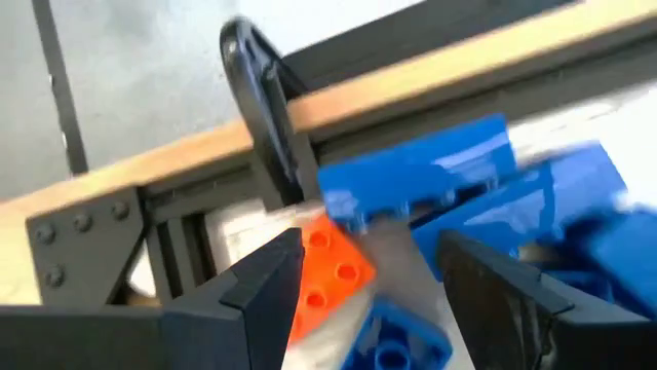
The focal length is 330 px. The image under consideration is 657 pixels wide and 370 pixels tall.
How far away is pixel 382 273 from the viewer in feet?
0.45

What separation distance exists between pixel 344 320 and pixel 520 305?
0.09 meters

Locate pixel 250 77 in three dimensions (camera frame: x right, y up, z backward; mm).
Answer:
(-26, 36, -108)

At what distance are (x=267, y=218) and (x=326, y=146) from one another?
0.136 feet

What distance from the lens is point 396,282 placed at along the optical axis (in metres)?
0.14

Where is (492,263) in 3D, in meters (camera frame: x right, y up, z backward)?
(0.038, -0.018, -0.077)

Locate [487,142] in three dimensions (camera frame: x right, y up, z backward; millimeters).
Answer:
(47, 14, -101)

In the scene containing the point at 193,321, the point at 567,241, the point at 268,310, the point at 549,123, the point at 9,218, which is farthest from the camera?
the point at 9,218

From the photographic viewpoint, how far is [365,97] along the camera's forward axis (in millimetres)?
125

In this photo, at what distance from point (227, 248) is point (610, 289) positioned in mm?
139

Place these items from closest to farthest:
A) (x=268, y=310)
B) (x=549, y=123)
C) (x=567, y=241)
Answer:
(x=268, y=310) → (x=567, y=241) → (x=549, y=123)

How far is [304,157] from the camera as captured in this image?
11.9 cm

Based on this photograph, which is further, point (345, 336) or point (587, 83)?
point (345, 336)

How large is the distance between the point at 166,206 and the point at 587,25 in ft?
0.56

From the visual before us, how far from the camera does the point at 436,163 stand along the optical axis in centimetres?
10.3

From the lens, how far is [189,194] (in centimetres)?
13.6

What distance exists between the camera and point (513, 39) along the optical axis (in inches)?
4.64

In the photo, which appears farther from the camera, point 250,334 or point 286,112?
point 286,112

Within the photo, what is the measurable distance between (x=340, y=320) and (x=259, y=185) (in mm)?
65

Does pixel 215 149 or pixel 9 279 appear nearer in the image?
pixel 215 149

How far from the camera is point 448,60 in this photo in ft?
0.40

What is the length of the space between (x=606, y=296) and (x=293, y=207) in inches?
4.07

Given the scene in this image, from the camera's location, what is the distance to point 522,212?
100 mm
